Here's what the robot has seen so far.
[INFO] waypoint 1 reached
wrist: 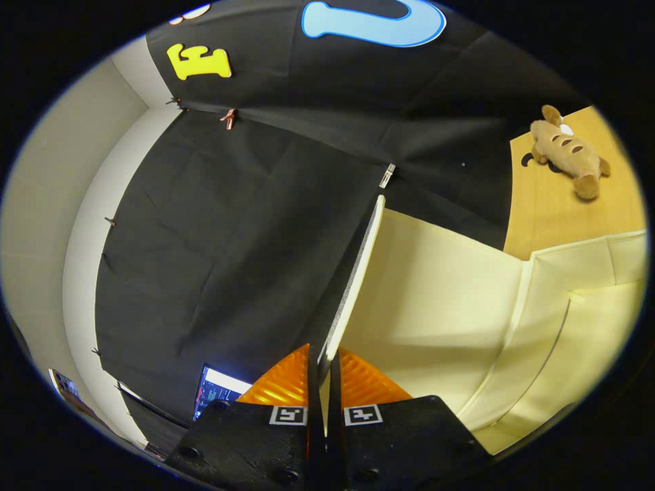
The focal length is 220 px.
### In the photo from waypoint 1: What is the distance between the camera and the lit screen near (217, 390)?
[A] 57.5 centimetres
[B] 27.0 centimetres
A

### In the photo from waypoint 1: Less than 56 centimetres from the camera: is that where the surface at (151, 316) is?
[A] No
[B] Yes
A

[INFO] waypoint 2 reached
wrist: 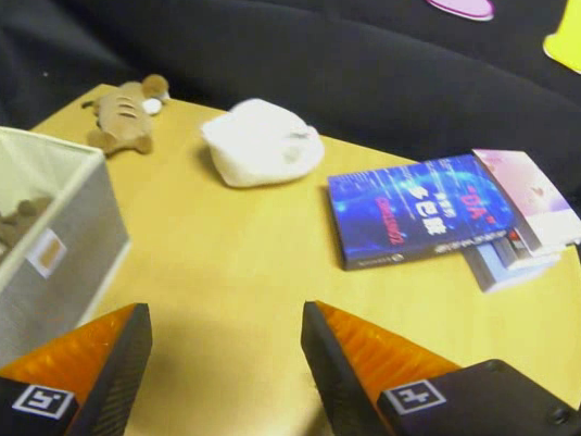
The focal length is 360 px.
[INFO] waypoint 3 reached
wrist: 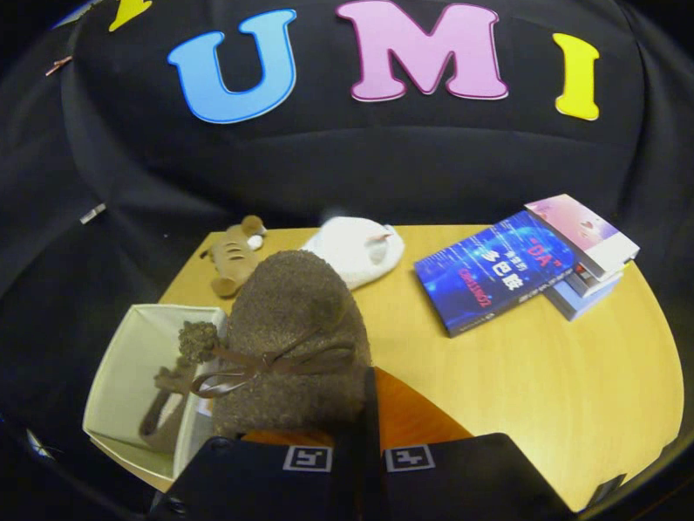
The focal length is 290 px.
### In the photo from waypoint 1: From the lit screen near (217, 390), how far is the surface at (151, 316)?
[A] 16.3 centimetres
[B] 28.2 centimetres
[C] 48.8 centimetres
C

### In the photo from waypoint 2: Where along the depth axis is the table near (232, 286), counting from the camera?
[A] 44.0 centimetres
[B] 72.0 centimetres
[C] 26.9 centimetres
A

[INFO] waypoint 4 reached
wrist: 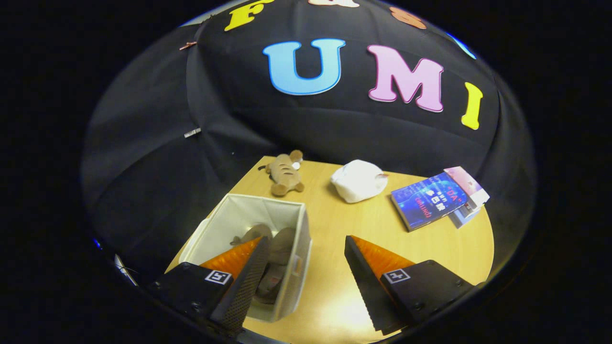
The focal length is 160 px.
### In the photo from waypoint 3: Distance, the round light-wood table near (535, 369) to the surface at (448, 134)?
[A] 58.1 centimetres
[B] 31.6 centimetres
A

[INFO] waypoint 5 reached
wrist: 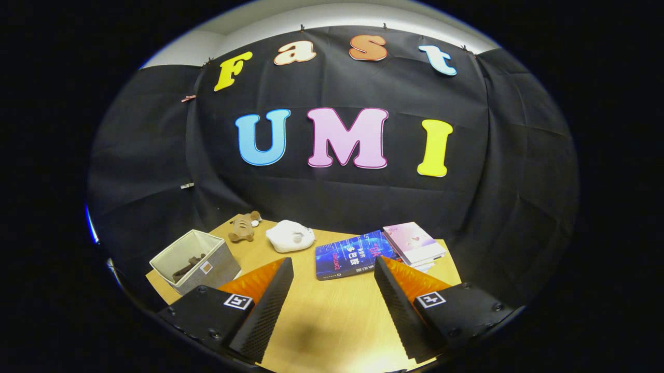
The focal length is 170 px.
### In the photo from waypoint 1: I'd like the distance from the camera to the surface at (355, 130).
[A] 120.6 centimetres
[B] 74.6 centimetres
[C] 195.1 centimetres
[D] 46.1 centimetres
B

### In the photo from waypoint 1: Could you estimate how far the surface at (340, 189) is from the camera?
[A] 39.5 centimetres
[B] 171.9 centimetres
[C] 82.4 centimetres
C

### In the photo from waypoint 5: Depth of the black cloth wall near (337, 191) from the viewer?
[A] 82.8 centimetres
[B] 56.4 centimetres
A

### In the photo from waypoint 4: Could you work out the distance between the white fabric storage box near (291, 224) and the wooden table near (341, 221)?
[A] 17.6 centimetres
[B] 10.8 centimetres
A

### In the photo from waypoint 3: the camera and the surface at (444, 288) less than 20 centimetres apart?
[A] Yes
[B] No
B

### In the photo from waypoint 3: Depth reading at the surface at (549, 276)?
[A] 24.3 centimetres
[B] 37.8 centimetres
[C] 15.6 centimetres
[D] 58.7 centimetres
B

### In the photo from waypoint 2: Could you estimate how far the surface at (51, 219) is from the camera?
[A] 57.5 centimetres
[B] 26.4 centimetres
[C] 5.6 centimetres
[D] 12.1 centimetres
B

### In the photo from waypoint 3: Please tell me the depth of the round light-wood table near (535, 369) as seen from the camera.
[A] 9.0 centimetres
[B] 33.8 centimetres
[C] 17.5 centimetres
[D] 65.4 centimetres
B

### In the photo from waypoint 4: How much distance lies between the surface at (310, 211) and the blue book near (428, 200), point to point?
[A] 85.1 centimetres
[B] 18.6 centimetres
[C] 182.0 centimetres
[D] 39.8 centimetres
D

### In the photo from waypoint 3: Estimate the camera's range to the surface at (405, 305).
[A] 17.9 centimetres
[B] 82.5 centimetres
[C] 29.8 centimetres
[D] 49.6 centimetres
D

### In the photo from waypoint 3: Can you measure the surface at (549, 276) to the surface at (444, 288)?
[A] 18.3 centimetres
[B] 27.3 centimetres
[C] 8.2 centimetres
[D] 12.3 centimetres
A

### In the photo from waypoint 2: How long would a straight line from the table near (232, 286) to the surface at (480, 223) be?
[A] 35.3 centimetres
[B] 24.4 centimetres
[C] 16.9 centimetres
A

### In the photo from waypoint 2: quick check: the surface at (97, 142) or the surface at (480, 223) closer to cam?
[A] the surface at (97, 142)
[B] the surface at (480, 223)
B

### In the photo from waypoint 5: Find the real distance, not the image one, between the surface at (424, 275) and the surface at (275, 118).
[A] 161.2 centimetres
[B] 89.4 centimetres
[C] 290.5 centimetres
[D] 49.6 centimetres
B

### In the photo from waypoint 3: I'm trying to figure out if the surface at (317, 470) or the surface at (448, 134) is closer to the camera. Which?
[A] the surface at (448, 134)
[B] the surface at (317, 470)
B

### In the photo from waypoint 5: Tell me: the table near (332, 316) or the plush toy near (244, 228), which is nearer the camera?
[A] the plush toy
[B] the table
B

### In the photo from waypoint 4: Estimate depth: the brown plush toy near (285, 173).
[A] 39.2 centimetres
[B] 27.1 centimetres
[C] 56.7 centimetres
C

